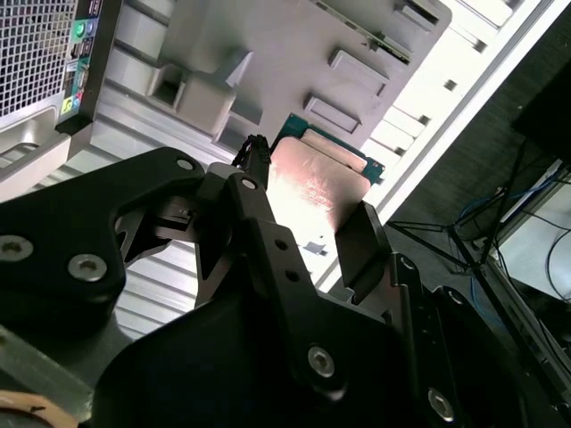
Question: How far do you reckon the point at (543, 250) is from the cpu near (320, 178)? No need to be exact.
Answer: 151 cm

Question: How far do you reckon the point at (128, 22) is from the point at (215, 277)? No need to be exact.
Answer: 32 cm

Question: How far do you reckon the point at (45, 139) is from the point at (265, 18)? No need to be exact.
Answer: 22 cm

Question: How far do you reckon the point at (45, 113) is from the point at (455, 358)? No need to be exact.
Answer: 34 cm

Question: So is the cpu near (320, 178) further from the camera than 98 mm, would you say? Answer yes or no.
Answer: yes

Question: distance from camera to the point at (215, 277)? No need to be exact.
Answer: 10 cm

